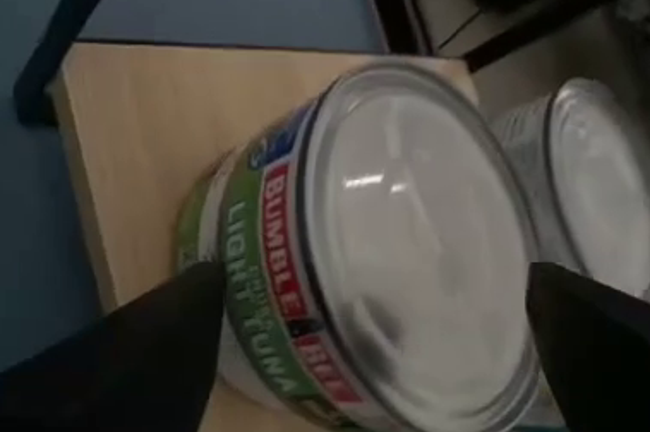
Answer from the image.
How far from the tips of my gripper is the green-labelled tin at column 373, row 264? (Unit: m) Approximately 0.004 m.
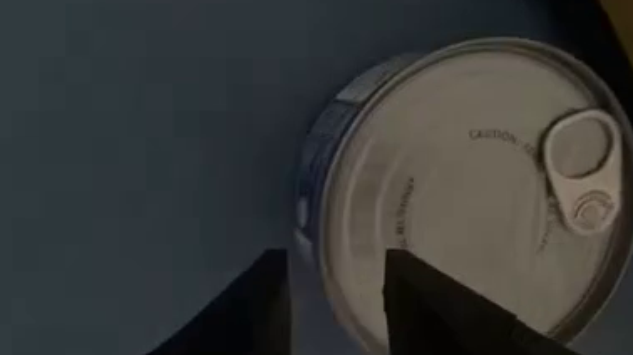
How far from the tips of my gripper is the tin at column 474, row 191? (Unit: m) Approximately 0.043 m.
